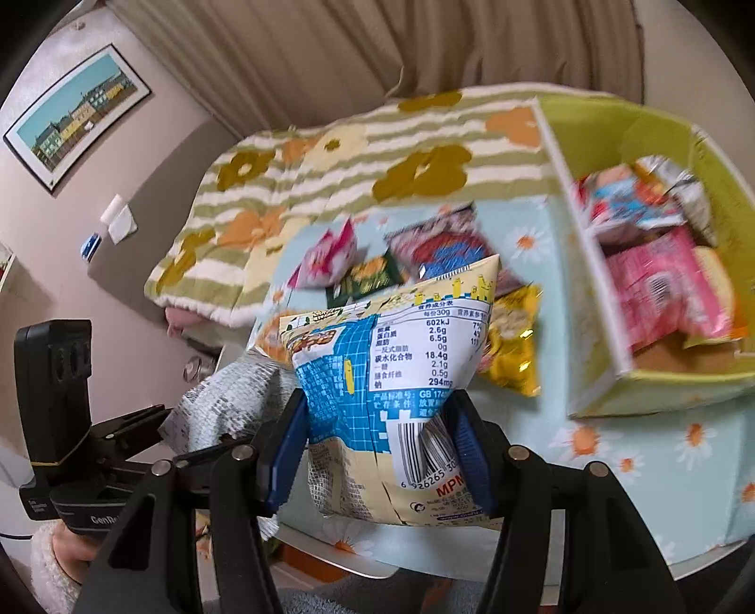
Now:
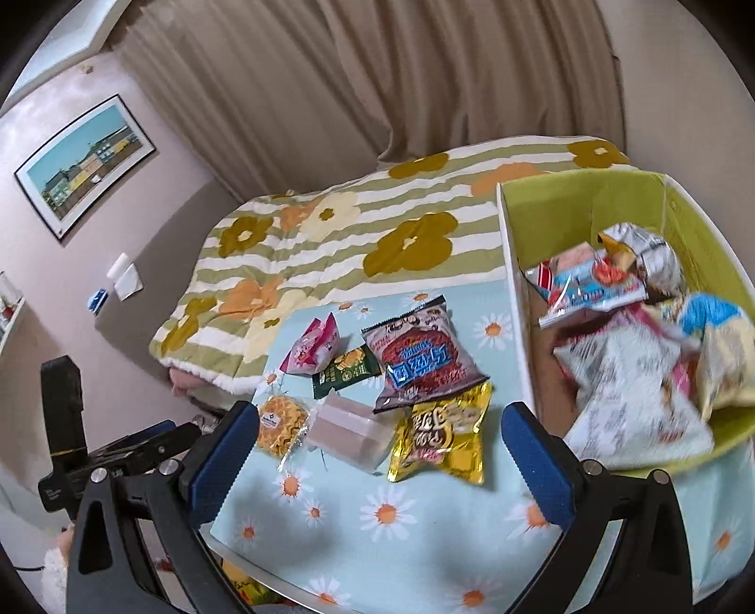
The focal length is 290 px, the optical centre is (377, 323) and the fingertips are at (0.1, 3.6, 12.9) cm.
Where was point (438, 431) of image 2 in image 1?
[485, 333]
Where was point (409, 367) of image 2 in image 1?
[444, 267]
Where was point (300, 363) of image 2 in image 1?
[313, 272]
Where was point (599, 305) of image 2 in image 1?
[641, 223]
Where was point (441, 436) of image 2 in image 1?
[488, 340]
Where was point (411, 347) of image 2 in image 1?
[445, 248]
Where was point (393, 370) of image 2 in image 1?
[427, 270]
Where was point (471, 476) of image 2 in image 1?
[524, 386]
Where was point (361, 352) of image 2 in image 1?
[382, 260]
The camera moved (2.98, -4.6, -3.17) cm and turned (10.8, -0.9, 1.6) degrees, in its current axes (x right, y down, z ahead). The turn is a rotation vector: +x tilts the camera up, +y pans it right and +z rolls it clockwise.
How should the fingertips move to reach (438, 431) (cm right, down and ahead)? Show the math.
Match in image 1: (485, 333)
Lens distortion: small
With the camera's turn undone = (485, 333) rotated by (-10.8, 0.9, -1.6) degrees = (494, 386)
Disparity in x = 494 - 438 = 56 px
Pixels from centre = 494 - 377 = 117 px
Depth = (focal length · move right - pixels from centre · move ahead) / disparity = (290 · 2.98 - 117 · (-3.17)) / 56 = (864.2 - (-370.89)) / 56 = 1235.09 / 56 = 22.1 cm
Right of the camera ≈ 5.0 cm
Down from the camera ≈ 8.7 cm
From the fingertips = (right, down, depth) - fingertips = (5.0, 8.7, 22.1) - (0.1, 3.6, 12.9) = (4.9, 5.1, 9.2) cm
Between the fingers? no
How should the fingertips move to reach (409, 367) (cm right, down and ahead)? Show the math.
Match in image 1: (444, 267)
Lens distortion: small
With the camera's turn undone = (444, 267) rotated by (-10.8, 0.9, -1.6) degrees = (447, 320)
Disparity in y = 320 - 367 = -47 px
Pixels from centre = 320 - 323 = -3 px
Depth = (focal length · move down - pixels from centre · move ahead) / disparity = (290 · (-4.6) - (-3) · (-3.17)) / (-47) = (-1334 - 9.51) / (-47) = -1343.51 / (-47) = 28.6 cm
Right of the camera = (x - centre x) · depth / focal length = (409 - 377) · 28.6 / 290 = 3.2 cm
Down from the camera = (y - centre y) · depth / focal length = (367 - 323) · 28.6 / 290 = 4.3 cm
From the fingertips = (right, down, depth) - fingertips = (3.2, 4.3, 28.6) - (0.1, 3.6, 12.9) = (3.1, 0.7, 15.7) cm
Between the fingers? no
